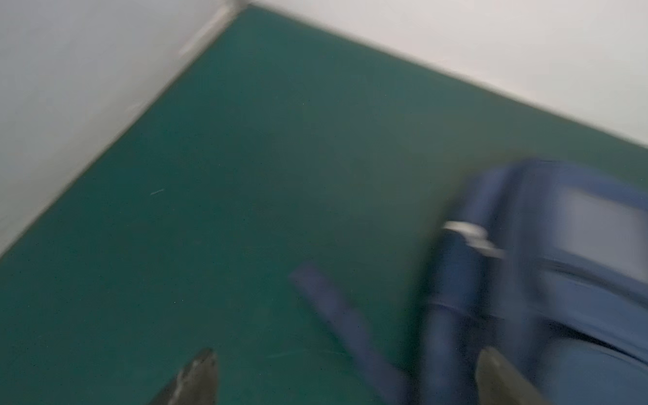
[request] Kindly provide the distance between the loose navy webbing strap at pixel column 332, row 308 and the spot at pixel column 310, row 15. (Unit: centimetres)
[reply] 41.2 centimetres
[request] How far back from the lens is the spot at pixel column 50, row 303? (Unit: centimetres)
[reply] 28.7 centimetres
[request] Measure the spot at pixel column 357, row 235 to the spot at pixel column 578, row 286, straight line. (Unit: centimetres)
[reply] 19.8 centimetres
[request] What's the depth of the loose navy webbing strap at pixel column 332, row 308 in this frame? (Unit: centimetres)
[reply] 29.2 centimetres
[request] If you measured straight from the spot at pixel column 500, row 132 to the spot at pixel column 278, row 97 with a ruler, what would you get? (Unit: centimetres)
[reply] 29.2 centimetres
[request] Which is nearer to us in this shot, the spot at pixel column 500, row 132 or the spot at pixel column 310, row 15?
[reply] The spot at pixel column 500, row 132
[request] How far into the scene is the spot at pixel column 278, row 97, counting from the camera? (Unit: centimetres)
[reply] 41.3 centimetres
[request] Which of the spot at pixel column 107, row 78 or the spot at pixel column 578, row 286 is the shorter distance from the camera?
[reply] The spot at pixel column 578, row 286
